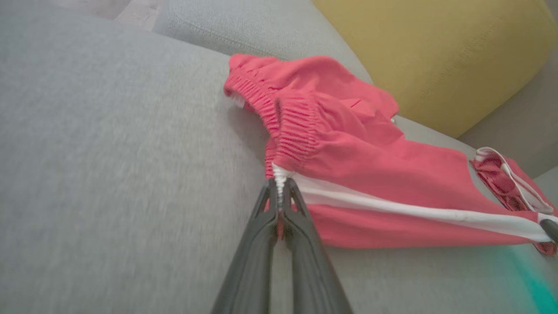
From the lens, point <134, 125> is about 0.140m away.
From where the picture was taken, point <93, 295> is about 0.083m away.
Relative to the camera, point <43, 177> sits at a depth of 0.100m.
